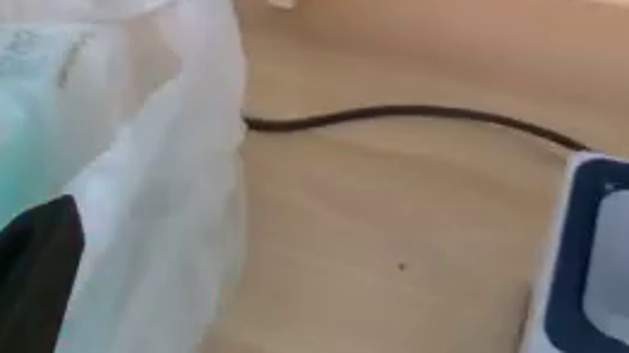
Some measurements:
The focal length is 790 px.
So how far away from us is the spot at <70, 116> in this picture, in centimetres? Digits only.

30.5

How much larger is the depth of the spot at <296, 63> than that of the spot at <512, 322>, in centimetres? Digits only.

16.2

Straight-line distance, the spot at <382, 25> to the spot at <70, 116>, in centimetres? Digits only.

25.5

